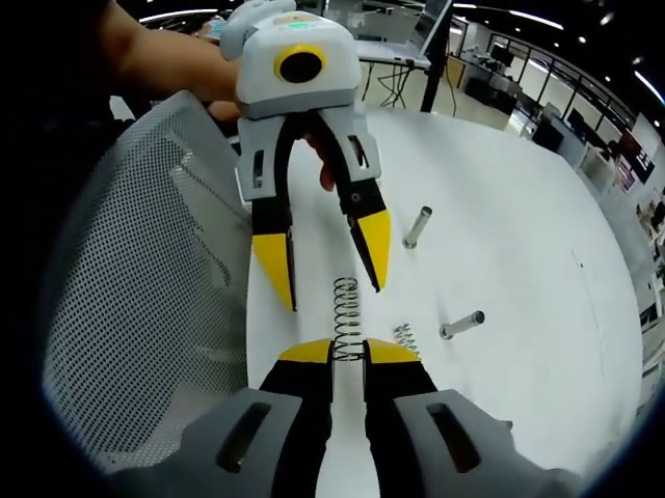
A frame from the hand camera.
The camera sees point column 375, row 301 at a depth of 8.2 inches.
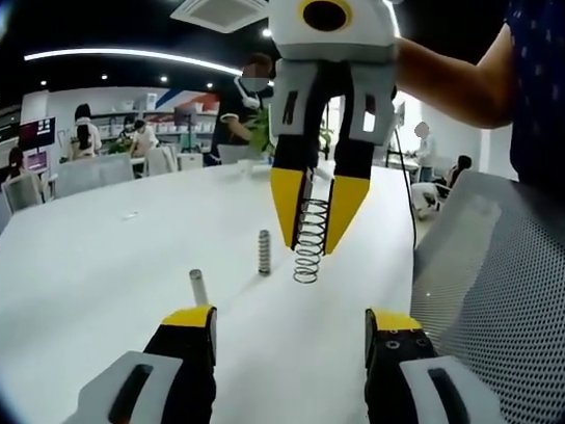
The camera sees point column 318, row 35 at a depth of 3.8 inches.
